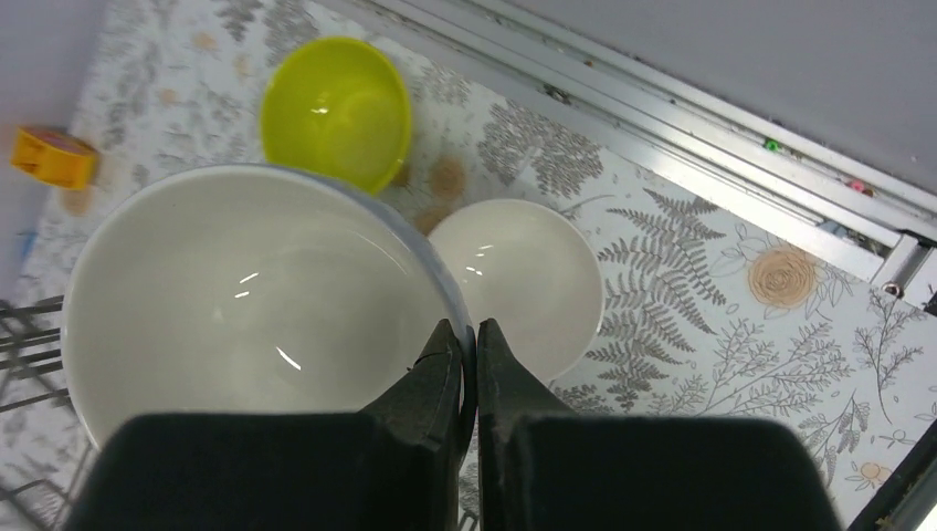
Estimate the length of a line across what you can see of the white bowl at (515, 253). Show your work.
Physical size ~ 11.5 cm
Opposite edges: (460, 210), (590, 341)
Size in pixels = sqrt((590 - 460)**2 + (341 - 210)**2) = 185 px
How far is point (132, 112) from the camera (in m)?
0.421
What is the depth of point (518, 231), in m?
0.324
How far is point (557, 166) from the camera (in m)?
0.339
